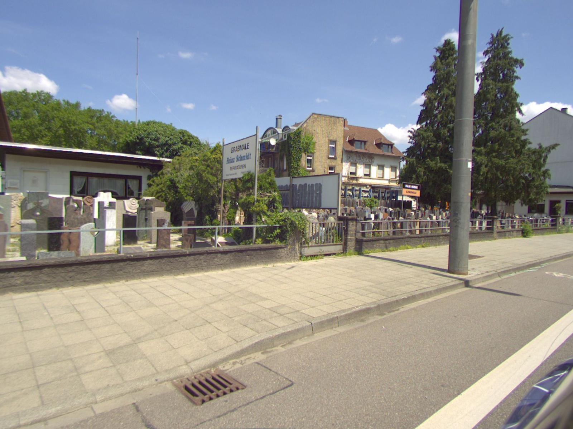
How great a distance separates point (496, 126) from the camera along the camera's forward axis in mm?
29372

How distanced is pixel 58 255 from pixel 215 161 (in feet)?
18.6

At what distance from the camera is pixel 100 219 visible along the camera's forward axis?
7.60 meters

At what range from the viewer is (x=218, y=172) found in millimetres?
10770

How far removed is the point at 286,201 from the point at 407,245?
4.15 m

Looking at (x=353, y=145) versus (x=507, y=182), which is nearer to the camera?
(x=507, y=182)

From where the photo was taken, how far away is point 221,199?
34.4 ft

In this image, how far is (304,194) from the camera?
446 inches

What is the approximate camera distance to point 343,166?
45148 mm

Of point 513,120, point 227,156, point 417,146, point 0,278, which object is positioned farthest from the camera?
point 417,146

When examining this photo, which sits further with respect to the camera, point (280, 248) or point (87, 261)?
point (280, 248)

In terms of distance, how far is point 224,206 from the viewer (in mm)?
11784

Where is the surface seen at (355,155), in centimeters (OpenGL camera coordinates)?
(870, 724, -4596)

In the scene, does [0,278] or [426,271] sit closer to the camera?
[0,278]

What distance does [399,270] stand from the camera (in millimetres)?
8008

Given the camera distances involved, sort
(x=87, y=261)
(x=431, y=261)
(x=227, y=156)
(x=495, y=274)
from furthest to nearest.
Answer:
(x=227, y=156) → (x=431, y=261) → (x=495, y=274) → (x=87, y=261)

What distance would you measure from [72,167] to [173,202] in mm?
4547

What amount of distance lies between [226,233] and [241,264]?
3.49 meters

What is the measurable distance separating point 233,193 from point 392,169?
142 ft

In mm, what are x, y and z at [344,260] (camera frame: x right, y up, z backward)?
(1402, -1077, -8880)

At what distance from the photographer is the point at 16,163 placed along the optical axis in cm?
1334

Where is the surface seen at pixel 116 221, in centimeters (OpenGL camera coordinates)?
(-520, -21, -1051)

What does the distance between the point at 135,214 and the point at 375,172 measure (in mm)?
40677
